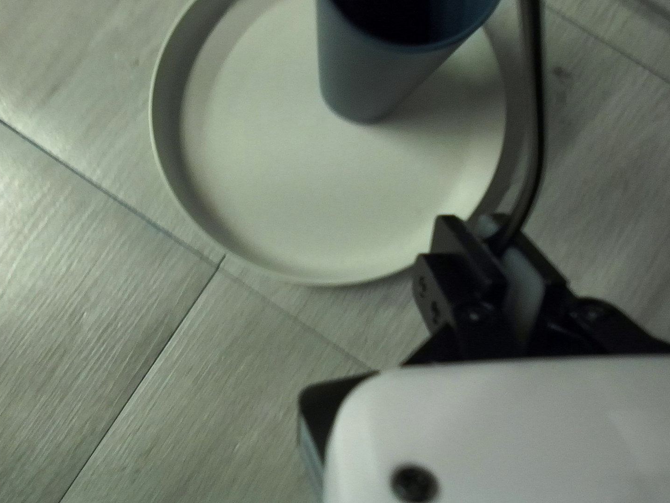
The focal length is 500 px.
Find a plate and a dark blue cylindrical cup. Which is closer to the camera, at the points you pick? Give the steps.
Plate: at (318, 191), depth ~ 37.0 cm
Dark blue cylindrical cup: at (371, 69), depth ~ 25.4 cm
Comparison: 25.4 < 37.0
Closer to the camera: dark blue cylindrical cup
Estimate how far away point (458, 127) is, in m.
0.369
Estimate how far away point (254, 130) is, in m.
0.374
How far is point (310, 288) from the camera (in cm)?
36.9
